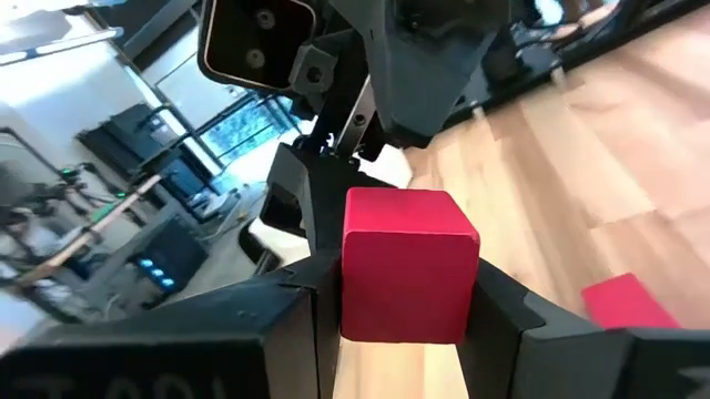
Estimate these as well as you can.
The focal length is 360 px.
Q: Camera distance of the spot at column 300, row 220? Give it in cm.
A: 21.6 centimeters.
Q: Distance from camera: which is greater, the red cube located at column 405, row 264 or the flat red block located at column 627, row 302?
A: The flat red block.
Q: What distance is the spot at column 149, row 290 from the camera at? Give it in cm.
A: 308.6 centimeters.
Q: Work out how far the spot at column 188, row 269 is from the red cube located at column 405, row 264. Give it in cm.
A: 335.9 centimeters.
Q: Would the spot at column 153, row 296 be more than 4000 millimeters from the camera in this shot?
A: No.
